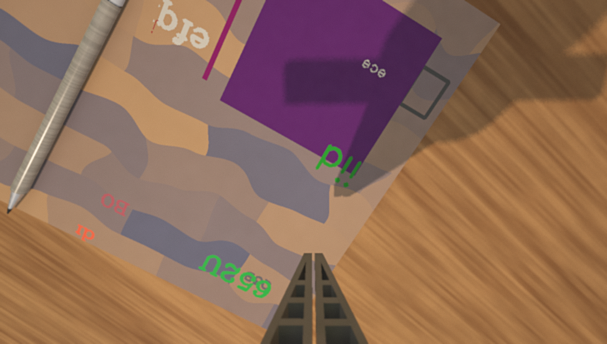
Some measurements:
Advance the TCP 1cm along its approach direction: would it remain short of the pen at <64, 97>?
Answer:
yes
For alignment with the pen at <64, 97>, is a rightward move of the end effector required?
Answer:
no
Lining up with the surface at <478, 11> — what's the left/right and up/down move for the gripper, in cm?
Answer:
Just 7.2cm to the right and 10.3cm up.
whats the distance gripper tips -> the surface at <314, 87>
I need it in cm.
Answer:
7.9cm.
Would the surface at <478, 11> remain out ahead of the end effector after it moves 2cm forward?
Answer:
yes
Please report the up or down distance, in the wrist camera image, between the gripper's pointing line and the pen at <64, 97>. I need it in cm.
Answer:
Offset is 6.6cm up.
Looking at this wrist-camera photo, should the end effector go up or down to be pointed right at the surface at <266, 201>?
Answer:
Head up to aim at the surface at <266, 201>.
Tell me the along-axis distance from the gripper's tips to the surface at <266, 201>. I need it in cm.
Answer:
About 3.5cm, forward only.
